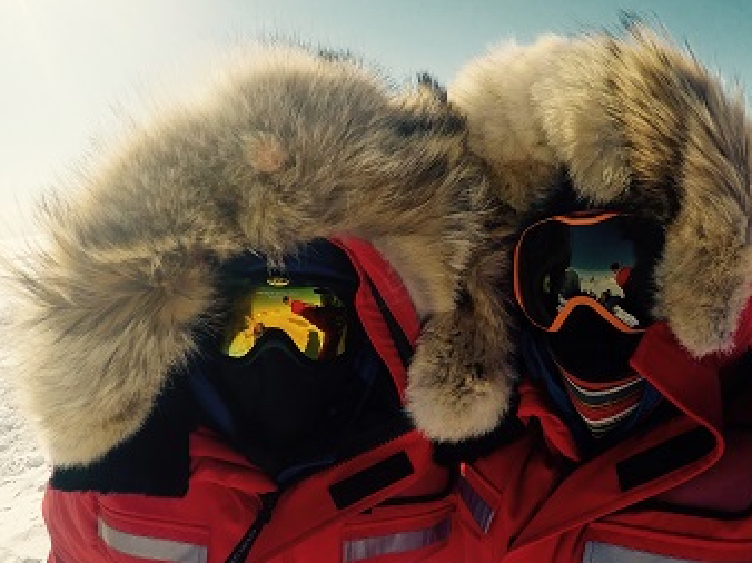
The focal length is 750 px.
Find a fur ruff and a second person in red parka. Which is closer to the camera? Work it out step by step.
Fur ruff: pixel (261, 203), depth ≈ 85.6 cm
Second person in red parka: pixel (243, 459), depth ≈ 96.6 cm
Compare the depths: 85.6 < 96.6
Closer to the camera: fur ruff
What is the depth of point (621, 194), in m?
0.82
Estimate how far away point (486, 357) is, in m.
0.93
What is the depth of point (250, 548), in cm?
95.2
